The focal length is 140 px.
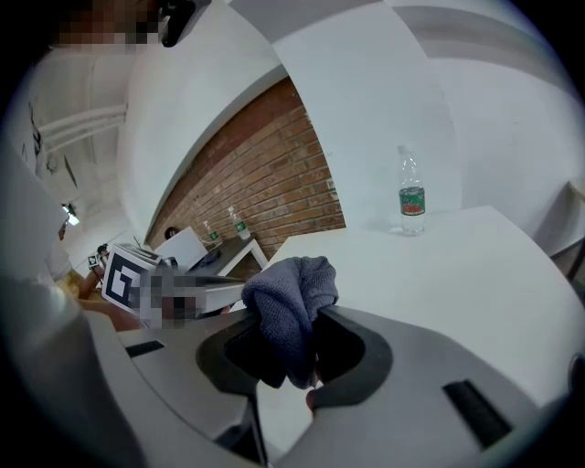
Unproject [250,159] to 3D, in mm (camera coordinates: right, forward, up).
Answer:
(-240, 652, 401)

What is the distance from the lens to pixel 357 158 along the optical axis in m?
0.35

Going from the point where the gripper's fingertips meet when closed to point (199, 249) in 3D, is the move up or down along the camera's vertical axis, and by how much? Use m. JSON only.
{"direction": "down", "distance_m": 0.045}

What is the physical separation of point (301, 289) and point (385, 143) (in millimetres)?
423

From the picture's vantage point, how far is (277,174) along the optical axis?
25.63 inches

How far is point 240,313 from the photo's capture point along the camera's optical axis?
0.09m

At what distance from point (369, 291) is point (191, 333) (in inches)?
10.68

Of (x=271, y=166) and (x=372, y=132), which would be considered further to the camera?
(x=271, y=166)

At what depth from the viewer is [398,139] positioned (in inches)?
10.77

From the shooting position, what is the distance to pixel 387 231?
1.182 ft

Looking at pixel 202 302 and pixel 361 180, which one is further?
pixel 361 180

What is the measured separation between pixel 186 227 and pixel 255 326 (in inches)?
67.53

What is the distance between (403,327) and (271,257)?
969 millimetres

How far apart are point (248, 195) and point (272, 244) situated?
35.4 centimetres

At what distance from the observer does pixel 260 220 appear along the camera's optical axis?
84.4cm

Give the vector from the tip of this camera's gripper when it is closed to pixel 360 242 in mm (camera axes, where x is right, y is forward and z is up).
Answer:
(190, 265, 32)

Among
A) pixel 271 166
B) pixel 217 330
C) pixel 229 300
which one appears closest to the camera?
pixel 217 330

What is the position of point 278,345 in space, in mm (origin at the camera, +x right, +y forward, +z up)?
(-12, 77, -74)

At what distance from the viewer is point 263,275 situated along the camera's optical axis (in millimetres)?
99

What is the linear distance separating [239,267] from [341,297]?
3.769 ft

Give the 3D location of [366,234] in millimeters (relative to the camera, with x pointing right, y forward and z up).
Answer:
(214, 391, 3)

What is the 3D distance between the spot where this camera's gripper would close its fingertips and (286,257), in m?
0.36

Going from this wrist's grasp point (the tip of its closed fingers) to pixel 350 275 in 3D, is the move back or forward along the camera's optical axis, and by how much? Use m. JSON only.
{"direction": "forward", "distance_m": 0.180}

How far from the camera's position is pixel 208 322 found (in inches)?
2.70

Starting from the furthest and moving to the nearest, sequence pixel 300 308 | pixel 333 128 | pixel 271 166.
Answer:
pixel 271 166 > pixel 333 128 > pixel 300 308

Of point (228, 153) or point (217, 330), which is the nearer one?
point (217, 330)

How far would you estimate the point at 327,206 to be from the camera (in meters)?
0.65
